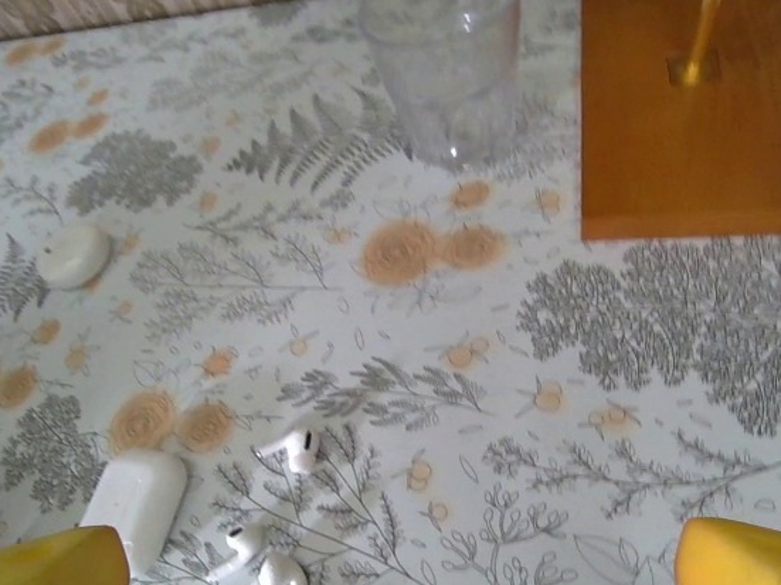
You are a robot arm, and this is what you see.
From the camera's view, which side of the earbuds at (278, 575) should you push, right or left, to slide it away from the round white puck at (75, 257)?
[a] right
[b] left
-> [b]
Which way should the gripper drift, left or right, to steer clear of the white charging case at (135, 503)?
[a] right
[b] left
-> [a]
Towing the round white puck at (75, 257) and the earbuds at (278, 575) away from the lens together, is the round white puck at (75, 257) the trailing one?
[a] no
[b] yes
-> [a]
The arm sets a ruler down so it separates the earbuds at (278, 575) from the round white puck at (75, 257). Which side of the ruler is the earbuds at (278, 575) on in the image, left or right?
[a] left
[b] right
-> [b]
